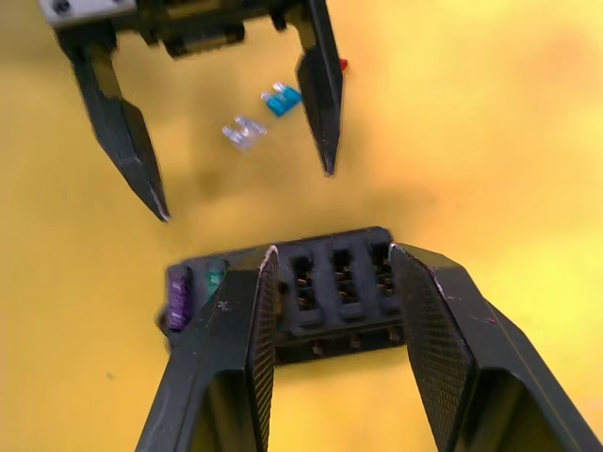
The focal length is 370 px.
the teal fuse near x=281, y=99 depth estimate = 20.0 centimetres
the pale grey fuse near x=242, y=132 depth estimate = 19.7 centimetres
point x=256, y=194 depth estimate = 18.2 centimetres
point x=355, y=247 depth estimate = 14.4 centimetres
